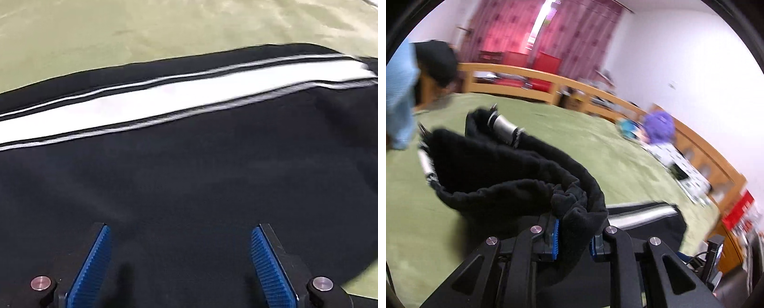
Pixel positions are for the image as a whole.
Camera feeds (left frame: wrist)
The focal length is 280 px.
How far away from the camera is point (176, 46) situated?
37.7 centimetres

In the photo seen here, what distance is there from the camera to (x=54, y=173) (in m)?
0.21

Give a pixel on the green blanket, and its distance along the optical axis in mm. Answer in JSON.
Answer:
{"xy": [131, 8], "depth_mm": 489}

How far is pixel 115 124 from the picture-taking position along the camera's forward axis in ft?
0.79

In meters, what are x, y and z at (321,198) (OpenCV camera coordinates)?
(0.099, 0.033, 0.190)

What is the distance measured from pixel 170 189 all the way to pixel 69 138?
0.10 meters

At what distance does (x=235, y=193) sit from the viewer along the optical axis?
0.20 meters

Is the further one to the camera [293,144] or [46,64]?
[46,64]

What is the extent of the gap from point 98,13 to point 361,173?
0.52 metres

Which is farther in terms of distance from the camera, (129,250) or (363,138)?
(363,138)

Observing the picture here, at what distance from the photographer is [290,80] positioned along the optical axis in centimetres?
24.4

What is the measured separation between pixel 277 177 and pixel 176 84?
124mm

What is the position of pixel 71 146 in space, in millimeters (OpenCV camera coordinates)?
(-103, -7, 229)

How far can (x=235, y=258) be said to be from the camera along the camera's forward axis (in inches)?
6.67

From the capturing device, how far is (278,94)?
0.783 ft

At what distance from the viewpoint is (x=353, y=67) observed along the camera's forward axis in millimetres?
244

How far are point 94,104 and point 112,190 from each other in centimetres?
9.3

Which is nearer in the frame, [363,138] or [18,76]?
[363,138]
